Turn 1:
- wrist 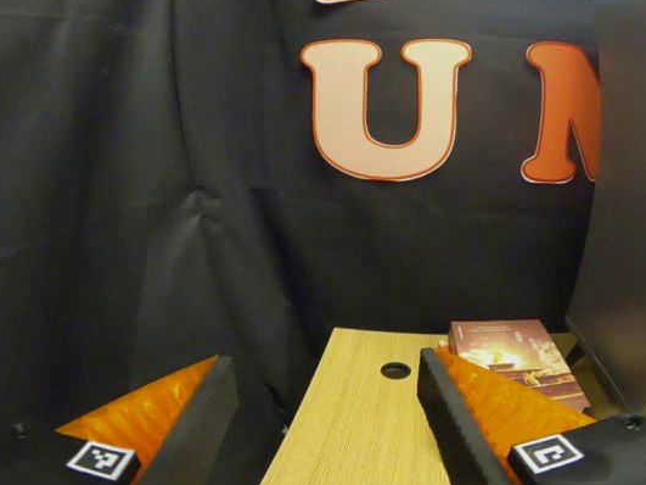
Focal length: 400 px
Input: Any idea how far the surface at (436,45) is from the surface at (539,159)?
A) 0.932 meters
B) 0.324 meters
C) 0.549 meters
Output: B) 0.324 meters
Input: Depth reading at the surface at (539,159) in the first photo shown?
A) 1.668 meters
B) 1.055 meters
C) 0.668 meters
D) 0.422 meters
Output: C) 0.668 meters
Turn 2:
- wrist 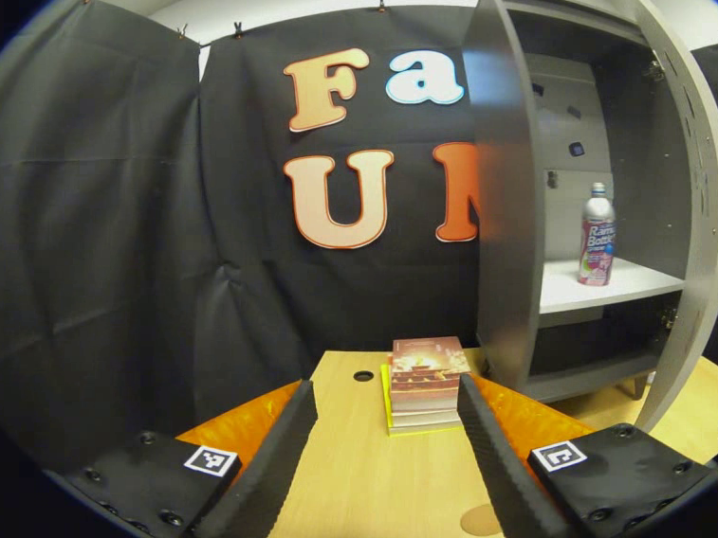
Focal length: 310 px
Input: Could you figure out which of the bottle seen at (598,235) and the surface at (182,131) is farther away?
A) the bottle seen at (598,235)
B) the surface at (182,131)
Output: B) the surface at (182,131)
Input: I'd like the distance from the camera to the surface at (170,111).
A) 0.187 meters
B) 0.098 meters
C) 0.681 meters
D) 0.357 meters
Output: C) 0.681 meters
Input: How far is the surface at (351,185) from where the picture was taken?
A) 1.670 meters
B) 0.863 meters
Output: B) 0.863 meters
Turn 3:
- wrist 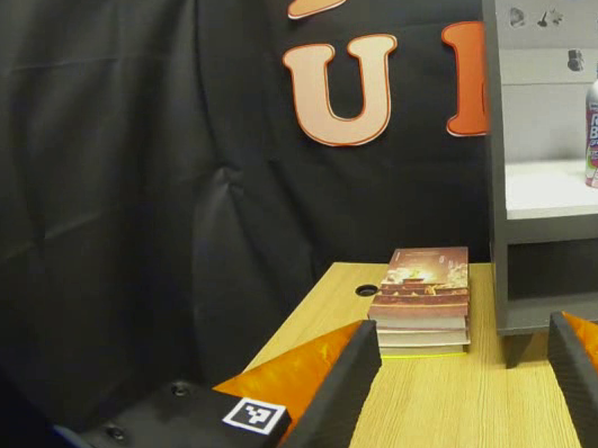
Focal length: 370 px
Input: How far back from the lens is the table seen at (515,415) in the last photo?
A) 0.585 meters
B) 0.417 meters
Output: B) 0.417 meters
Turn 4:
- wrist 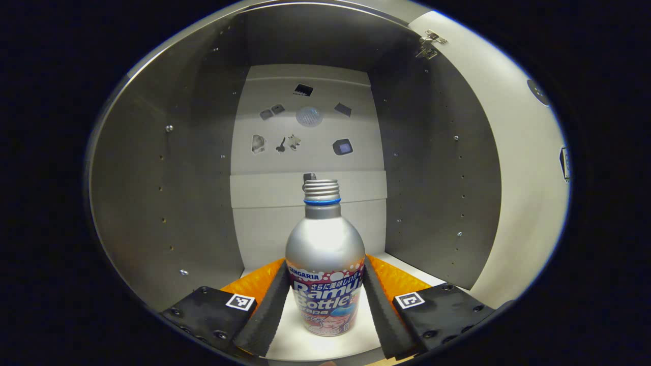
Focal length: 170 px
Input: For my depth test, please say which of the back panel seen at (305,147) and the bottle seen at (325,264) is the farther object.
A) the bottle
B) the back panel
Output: B) the back panel
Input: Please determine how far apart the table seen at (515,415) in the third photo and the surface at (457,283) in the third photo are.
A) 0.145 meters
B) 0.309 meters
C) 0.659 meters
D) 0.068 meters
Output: B) 0.309 meters
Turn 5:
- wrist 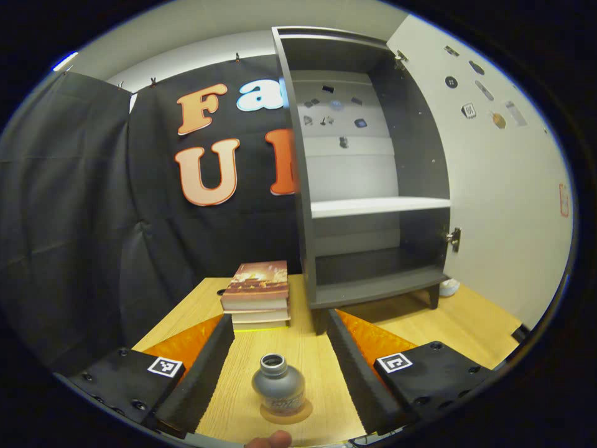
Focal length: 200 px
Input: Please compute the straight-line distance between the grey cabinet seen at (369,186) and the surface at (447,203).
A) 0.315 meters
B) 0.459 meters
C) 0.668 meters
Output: A) 0.315 meters
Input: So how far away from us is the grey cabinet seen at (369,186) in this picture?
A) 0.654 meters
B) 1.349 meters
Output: A) 0.654 meters
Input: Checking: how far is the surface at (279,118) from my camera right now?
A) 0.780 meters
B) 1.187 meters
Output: A) 0.780 meters
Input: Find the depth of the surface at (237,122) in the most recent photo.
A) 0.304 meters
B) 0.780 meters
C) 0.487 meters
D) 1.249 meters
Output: B) 0.780 meters
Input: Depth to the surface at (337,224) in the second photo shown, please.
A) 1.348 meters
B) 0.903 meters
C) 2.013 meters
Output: B) 0.903 meters
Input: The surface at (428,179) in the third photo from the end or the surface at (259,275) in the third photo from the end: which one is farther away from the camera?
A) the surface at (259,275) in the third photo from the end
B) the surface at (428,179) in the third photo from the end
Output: A) the surface at (259,275) in the third photo from the end
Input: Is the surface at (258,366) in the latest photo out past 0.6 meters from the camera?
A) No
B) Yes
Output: A) No
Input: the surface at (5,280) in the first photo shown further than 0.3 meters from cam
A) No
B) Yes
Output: B) Yes
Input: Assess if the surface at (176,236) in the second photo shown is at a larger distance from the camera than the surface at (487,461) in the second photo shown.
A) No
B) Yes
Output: B) Yes
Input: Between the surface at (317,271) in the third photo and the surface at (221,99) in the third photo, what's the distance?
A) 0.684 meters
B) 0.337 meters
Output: A) 0.684 meters
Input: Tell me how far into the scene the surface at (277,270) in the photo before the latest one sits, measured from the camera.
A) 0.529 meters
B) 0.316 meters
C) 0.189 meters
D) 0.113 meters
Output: D) 0.113 meters
